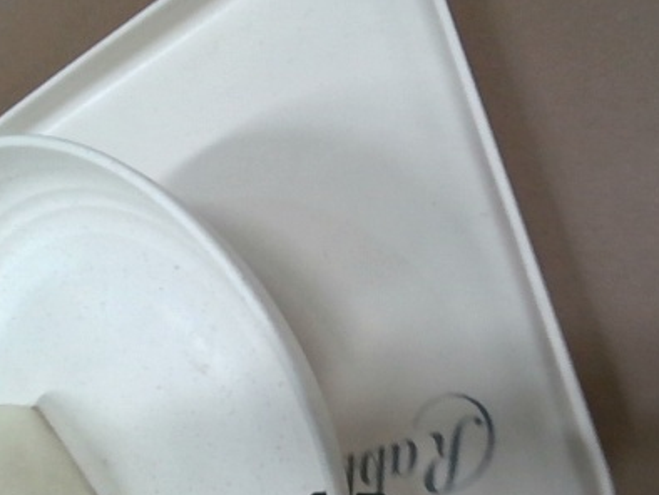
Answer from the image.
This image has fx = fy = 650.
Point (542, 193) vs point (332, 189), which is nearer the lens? Point (542, 193).
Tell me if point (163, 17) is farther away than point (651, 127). Yes.
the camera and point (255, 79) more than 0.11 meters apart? Yes.
